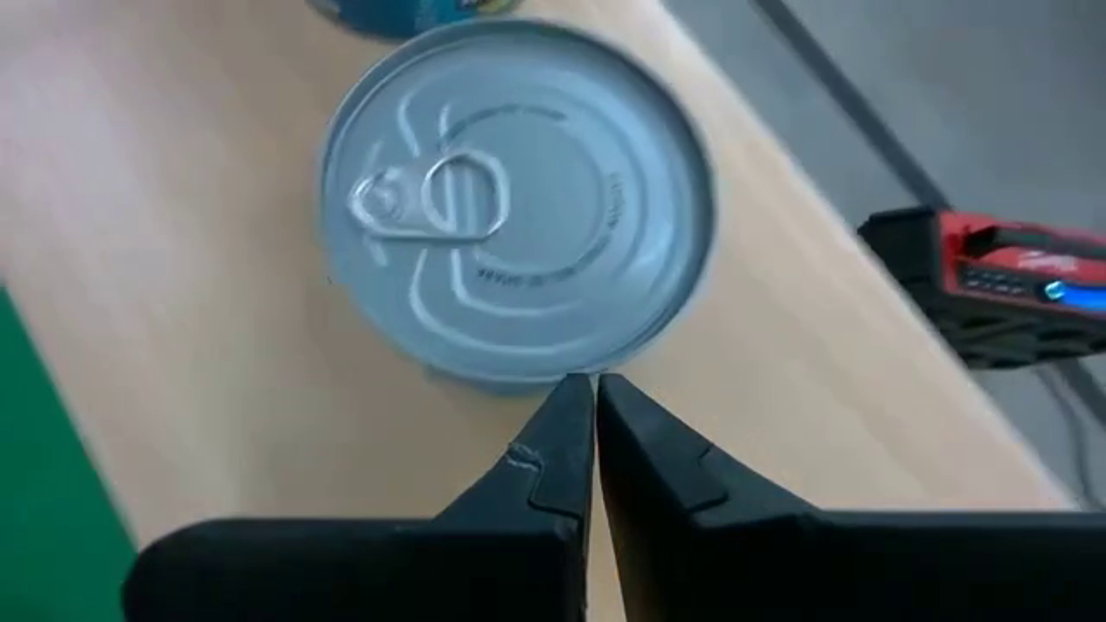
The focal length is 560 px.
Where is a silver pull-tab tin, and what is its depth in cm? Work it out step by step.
Position in the image: (393, 208)
Opposite edges: (349, 196), (508, 196)
Size in the image = 508 - 349 = 159 px
True size: about 3.9 cm
Distance = focal length * true size / size in the image = 560 * 3.9 / 159 = 13.7 cm
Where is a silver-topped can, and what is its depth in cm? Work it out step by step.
Position in the image: (515, 196)
Opposite edges: (384, 331), (643, 72)
Size in the image = sqrt((643 - 384)^2 + (331 - 72)^2) = 366 px
True size: about 8.9 cm
Distance = focal length * true size / size in the image = 560 * 8.9 / 366 = 13.6 cm
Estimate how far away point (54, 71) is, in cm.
14.8
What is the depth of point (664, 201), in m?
0.14
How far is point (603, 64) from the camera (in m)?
0.14
